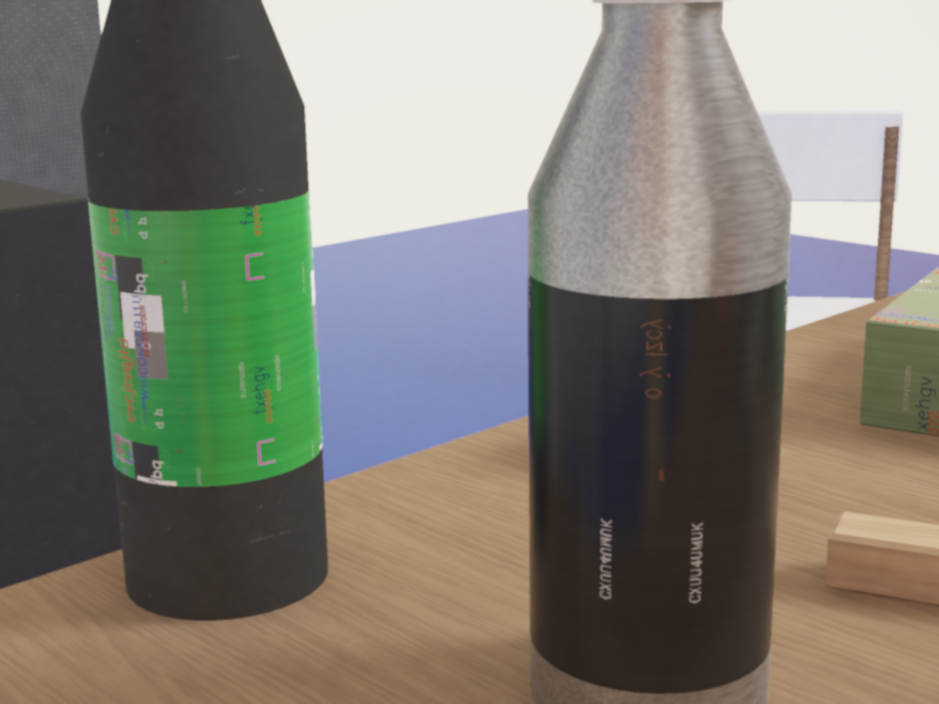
Please tell me whether the spot at pixel (15, 122) or the spot at pixel (557, 596) is farther from the camera.
Answer: The spot at pixel (15, 122)
Work out whether the spot at pixel (684, 112) or the spot at pixel (161, 123) is the more distant one.
Answer: The spot at pixel (161, 123)
Given the spot at pixel (360, 264) and the spot at pixel (522, 653), return the one farther from the camera.
Answer: The spot at pixel (360, 264)
Depth reading at the spot at pixel (728, 664)? Round it.
Answer: 0.30 metres
Give me the direct distance from the spot at pixel (522, 653) to the spot at pixel (360, 264). Round it.
Answer: 5.16 metres
